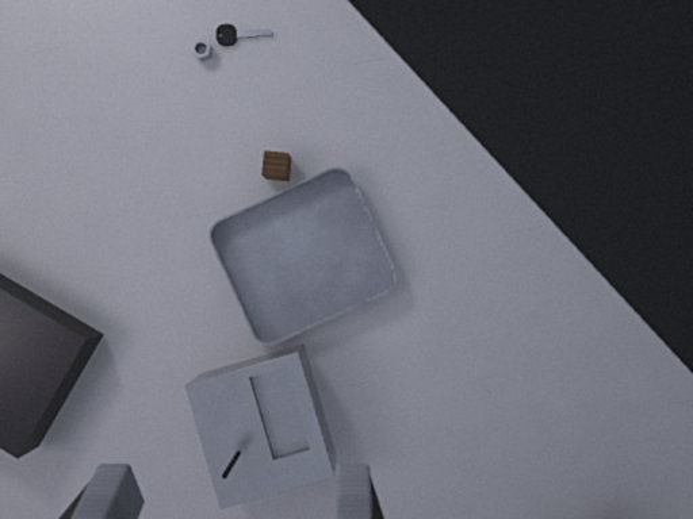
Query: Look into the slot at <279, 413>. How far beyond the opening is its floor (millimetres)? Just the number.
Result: 7
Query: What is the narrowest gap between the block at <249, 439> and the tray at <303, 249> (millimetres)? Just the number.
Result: 8
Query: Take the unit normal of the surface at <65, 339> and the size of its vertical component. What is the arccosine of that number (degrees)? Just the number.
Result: 0
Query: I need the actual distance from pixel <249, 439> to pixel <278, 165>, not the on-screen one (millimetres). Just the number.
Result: 235
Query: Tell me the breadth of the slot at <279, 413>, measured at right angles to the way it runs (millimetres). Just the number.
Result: 32
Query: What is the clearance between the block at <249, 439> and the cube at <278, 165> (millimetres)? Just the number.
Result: 150
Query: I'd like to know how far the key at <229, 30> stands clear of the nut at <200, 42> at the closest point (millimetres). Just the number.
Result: 7
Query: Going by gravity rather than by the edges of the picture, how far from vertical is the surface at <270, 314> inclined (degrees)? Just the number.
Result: 90
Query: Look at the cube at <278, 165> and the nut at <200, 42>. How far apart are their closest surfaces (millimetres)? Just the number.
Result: 106
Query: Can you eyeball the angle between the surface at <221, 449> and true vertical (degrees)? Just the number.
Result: 90
